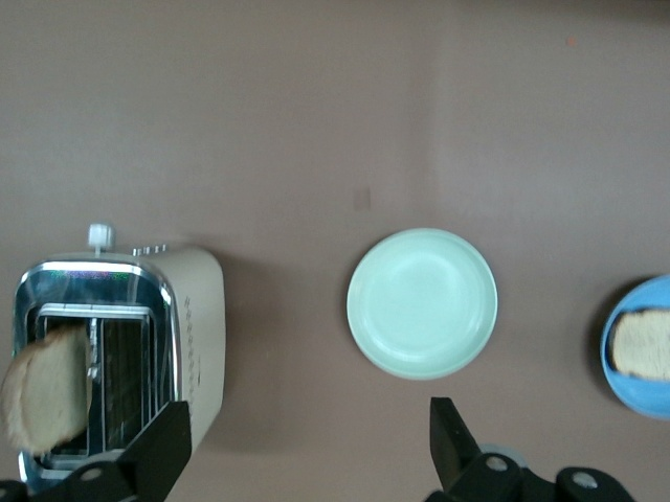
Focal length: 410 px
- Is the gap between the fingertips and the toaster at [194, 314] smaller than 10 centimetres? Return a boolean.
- False
